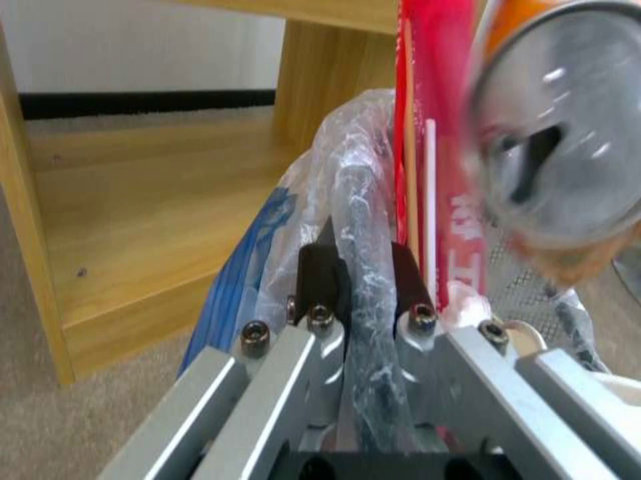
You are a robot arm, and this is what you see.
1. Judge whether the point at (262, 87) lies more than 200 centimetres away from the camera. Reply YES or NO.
NO
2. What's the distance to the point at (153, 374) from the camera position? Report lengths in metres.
Depth: 0.517 metres.
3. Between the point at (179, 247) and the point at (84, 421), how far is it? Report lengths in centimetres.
Around 23.3 centimetres.
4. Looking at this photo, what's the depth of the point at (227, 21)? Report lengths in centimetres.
102.1 centimetres.
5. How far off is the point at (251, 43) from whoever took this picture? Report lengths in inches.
The camera is 44.1 inches from the point at (251, 43).
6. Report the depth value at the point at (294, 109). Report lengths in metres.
0.927 metres or so.
